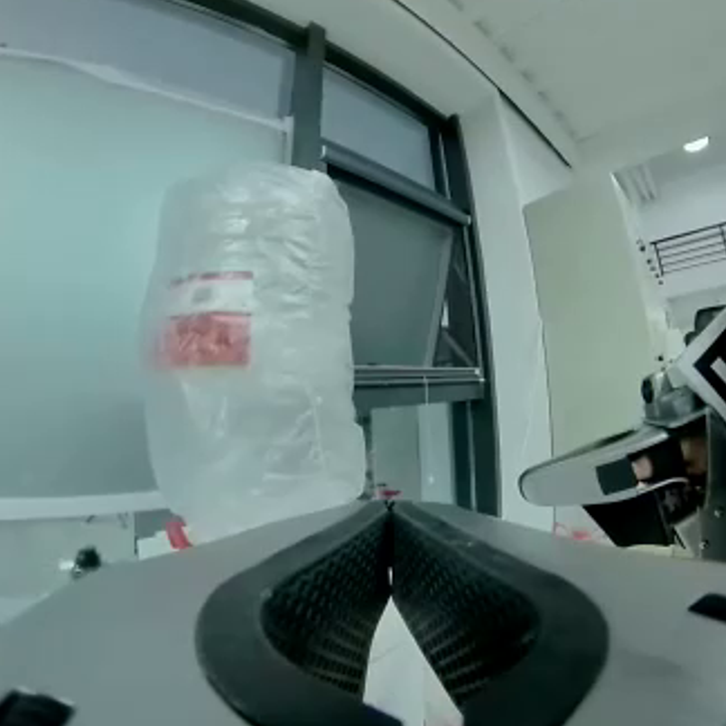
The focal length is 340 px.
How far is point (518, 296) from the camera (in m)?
1.569
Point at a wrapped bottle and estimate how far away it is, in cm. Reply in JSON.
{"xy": [254, 355], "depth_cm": 35.1}
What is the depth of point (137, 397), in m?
0.762
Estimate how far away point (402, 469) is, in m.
1.959
